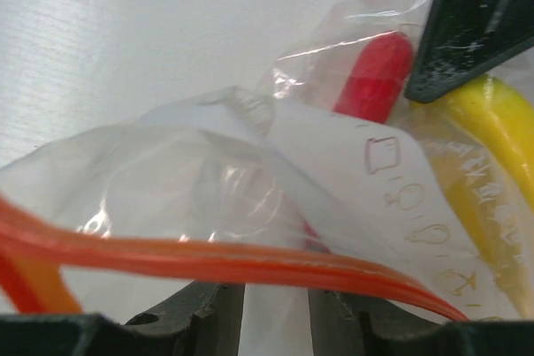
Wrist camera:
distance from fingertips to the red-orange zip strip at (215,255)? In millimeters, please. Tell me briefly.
Estimated at 40 mm.
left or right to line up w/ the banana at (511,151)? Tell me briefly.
Right, that's it.
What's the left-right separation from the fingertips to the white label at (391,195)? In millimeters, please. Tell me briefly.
Estimate: 37 mm to the right.
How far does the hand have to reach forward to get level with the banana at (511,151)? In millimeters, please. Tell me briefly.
Estimated 37 mm.
